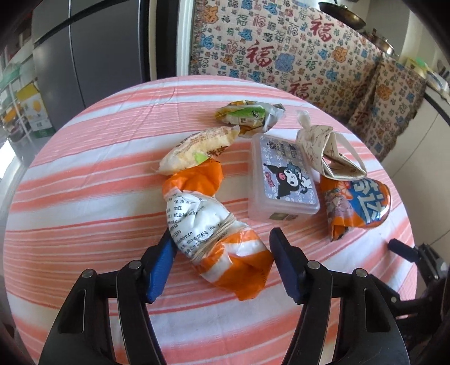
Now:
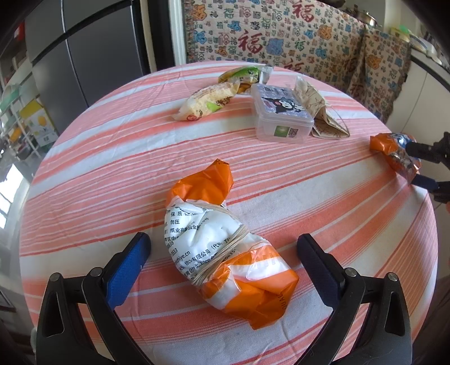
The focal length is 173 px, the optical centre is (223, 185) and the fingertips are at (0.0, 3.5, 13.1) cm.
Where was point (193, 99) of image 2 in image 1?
[177, 155]
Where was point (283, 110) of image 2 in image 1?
[287, 192]
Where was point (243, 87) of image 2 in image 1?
[243, 129]
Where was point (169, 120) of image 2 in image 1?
[148, 171]
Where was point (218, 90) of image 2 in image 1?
[211, 138]
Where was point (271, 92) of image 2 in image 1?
[277, 151]
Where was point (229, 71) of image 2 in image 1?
[230, 106]
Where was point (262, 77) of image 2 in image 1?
[269, 120]
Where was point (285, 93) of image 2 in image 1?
[293, 153]
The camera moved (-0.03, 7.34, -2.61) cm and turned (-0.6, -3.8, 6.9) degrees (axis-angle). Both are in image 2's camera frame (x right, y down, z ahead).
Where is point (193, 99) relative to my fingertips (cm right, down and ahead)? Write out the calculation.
In image 1: (177, 155)
Lens distortion: too large to triangulate
Depth by eye ≈ 18.0 cm
Right of the camera ≈ -3.4 cm
Down from the camera ≈ -9.9 cm
Offset = (right, down, depth) - fingertips = (-3.4, -9.9, 18.0) - (0.0, 3.5, 13.1) = (-3.4, -13.4, 4.9) cm
Between the fingers? no
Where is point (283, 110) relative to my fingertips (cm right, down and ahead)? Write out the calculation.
In image 1: (287, 192)
Lens distortion: too large to triangulate
Depth by eye ≈ 15.8 cm
Right of the camera ≈ 6.2 cm
Down from the camera ≈ -7.7 cm
Offset = (right, down, depth) - fingertips = (6.2, -7.7, 15.8) - (0.0, 3.5, 13.1) = (6.2, -11.2, 2.7) cm
Between the fingers? no
